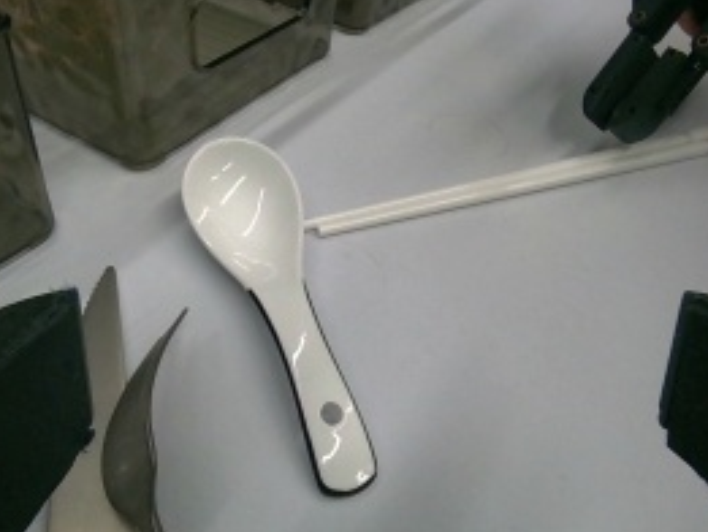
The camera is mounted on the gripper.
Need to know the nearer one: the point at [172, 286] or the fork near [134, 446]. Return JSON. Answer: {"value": "fork near [134, 446]"}
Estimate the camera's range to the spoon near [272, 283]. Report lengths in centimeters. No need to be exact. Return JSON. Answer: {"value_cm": 21}
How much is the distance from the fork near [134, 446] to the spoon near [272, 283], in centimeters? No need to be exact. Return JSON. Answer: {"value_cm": 7}
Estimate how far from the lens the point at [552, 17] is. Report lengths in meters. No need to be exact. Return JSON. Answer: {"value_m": 0.41}
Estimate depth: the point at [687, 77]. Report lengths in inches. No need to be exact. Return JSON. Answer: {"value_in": 10}
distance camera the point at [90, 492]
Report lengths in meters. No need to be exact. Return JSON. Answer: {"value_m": 0.15}
